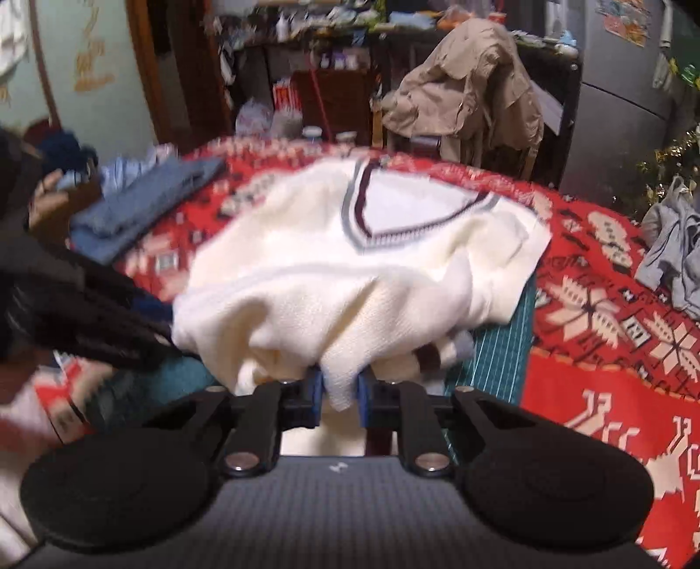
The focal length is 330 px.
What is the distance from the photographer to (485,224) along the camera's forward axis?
0.953ft

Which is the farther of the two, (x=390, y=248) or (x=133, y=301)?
(x=390, y=248)

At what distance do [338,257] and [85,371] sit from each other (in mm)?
268

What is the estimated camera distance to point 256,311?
0.149m

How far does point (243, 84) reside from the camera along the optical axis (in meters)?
2.023

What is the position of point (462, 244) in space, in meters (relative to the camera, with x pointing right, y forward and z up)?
(0.108, 0.276, 0.040)

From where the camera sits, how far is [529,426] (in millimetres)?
63

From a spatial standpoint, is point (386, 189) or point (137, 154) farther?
point (137, 154)

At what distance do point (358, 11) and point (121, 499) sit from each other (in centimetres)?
204.8

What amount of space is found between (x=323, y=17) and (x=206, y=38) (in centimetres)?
85.6

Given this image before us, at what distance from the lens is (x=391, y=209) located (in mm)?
353

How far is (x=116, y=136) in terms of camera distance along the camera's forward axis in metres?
1.433

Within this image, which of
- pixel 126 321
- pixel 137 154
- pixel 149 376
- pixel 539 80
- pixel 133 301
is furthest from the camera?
pixel 137 154

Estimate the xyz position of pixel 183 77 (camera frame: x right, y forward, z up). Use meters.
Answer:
(-1.437, 2.193, 1.916)

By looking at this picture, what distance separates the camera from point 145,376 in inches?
8.53

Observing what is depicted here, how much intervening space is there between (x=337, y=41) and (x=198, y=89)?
4.506ft

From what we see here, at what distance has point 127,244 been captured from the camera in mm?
338

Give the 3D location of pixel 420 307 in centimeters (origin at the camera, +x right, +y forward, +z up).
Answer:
(3.7, 15.1, -0.8)

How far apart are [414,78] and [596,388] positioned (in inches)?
45.51

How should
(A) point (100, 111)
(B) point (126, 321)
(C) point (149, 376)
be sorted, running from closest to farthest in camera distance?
1. (B) point (126, 321)
2. (C) point (149, 376)
3. (A) point (100, 111)

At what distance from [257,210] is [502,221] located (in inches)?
10.08

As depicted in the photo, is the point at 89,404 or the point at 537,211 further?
the point at 537,211

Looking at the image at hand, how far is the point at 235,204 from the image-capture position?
0.402 m
